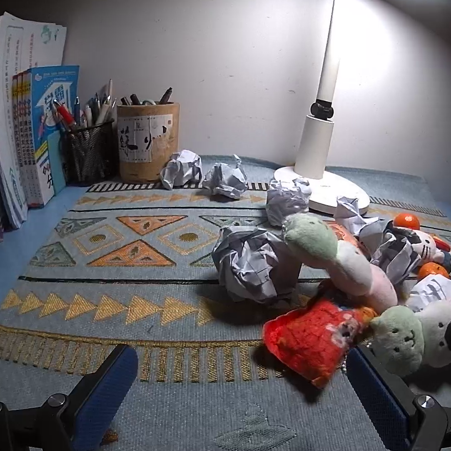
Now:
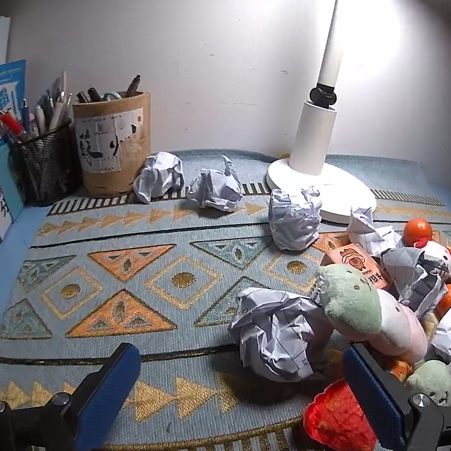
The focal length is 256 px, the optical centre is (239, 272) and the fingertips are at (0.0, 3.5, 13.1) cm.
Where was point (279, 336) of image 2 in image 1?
[249, 259]
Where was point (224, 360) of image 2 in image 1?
[208, 289]
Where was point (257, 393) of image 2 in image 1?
[231, 315]
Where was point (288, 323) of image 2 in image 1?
[257, 249]
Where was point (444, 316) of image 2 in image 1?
[420, 282]
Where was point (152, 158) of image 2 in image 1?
[177, 153]
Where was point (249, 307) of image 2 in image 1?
[227, 234]
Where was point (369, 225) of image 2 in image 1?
[352, 210]
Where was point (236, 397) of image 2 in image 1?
[212, 316]
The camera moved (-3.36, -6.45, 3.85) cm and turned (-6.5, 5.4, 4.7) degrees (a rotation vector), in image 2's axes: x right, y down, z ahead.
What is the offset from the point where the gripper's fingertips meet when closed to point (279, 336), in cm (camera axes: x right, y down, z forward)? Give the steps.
Same point in image 1: (249, 259)
Lens distortion: small
Corrected for the turn = (249, 259) rotated by (6.5, -5.4, -4.7) degrees = (223, 230)
Disparity in y = 230 - 336 = -106 px
Pixels from centre = 230 - 272 = -42 px
Depth = (focal length × move down - pixels from centre × move ahead) / disparity = (256 × (-6.45) - (-42) × 3.85) / (-106) = (-1651.2 - (-161.7)) / (-106) = -1489.5 / (-106) = 14.1 cm
Right of the camera = (x - centre x) × depth / focal length = (279 - 239) × 14.1 / 256 = 2.2 cm
Down from the camera = (y - centre y) × depth / focal length = (336 - 272) × 14.1 / 256 = 3.5 cm
From the fingertips = (right, down, depth) - fingertips = (2.2, 3.5, 14.1) - (0.0, 3.5, 13.1) = (2.2, 0.0, 1.0) cm
Would closing now pinch that exact spot? maybe
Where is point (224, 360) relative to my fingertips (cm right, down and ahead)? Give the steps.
Same point in image 1: (208, 289)
Lens distortion: small
Corrected for the turn = (208, 289) rotated by (6.5, -5.4, -4.7) degrees = (184, 263)
Disparity in y = 263 - 360 = -97 px
Pixels from centre = 263 - 272 = -9 px
Depth = (focal length × move down - pixels from centre × move ahead) / disparity = (256 × (-6.45) - (-9) × 3.85) / (-97) = (-1651.2 - (-34.65)) / (-97) = -1616.55 / (-97) = 16.7 cm
Right of the camera ≈ -1.0 cm
Down from the camera ≈ 6.0 cm
From the fingertips = (right, down, depth) - fingertips = (-1.0, 6.0, 16.7) - (0.0, 3.5, 13.1) = (-1.0, 2.5, 3.6) cm
Would closing now pinch that exact spot? no
